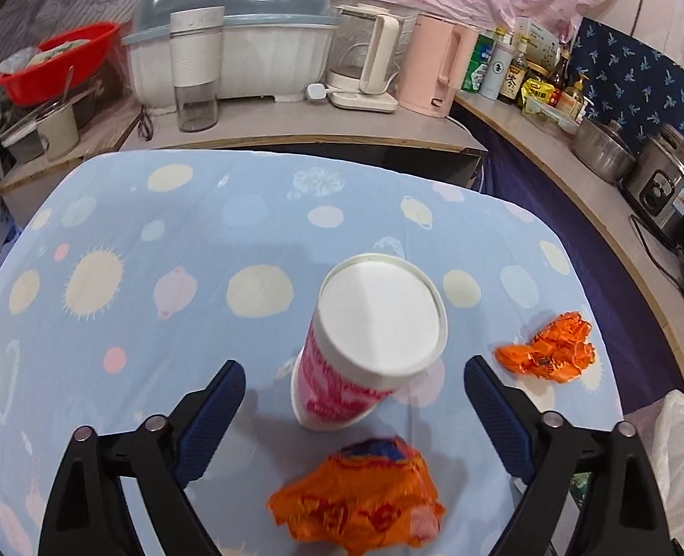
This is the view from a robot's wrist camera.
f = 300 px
In terms of distance to the camera, between the blue spotted tablecloth located at x=158, y=233 and the spot at x=320, y=426 the larger belongs to the blue spotted tablecloth located at x=158, y=233.
The front-to-back separation from the spot at x=226, y=211 back to the spot at x=464, y=105 is 332 mm.
Judging by eye, the spot at x=468, y=112 is 581 mm from the camera.
Seen from the camera, the spot at x=211, y=159 lies at a depth of 284 mm.
Of the spot at x=379, y=232 and the spot at x=239, y=123, the one nearer the lens is the spot at x=379, y=232.
From the spot at x=320, y=426 to the blue spotted tablecloth located at x=158, y=233 it is 197 mm.
